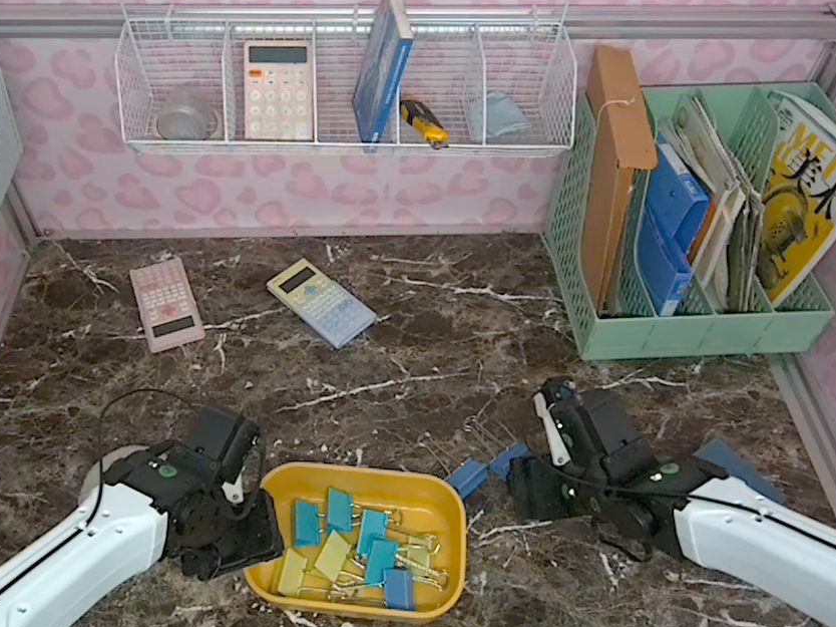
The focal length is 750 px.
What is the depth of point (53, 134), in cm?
113.0
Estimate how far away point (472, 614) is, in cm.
84.9
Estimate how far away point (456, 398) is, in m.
1.034
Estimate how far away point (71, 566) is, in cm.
51.4
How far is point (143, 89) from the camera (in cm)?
102.4
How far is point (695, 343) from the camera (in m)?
1.055
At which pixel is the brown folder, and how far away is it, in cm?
(622, 138), 85.8 cm
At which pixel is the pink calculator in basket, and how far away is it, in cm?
(279, 94), 96.0 cm
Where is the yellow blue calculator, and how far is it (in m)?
(339, 314), 1.107 m
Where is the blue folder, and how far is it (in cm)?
(673, 182), 98.7 cm
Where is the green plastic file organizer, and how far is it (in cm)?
(727, 250), 100.5 cm
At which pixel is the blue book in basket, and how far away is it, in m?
(382, 68), 0.893 m
